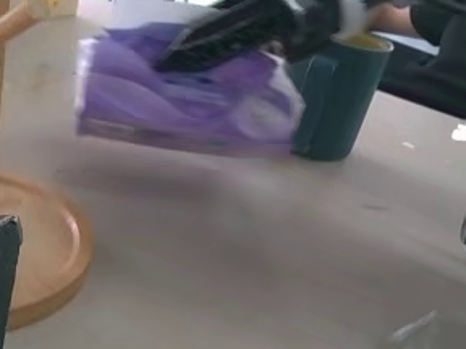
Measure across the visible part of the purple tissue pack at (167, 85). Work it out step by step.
Real size ≈ 13.1 cm
Endpoints: (77, 75), (301, 101)
Apparent size = sqrt((301 - 77)^2 + (101 - 75)^2) = 226 px
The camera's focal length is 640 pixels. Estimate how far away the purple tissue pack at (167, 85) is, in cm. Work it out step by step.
Distance = focal length * real size / apparent size = 640 * 13.1 / 226 = 37.1 cm
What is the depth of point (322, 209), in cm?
42.2
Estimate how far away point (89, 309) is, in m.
0.285
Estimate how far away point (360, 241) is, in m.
0.394
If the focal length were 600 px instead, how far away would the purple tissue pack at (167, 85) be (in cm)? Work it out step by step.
Distance = focal length * real size / apparent size = 600 * 13.1 / 226 = 34.8 cm
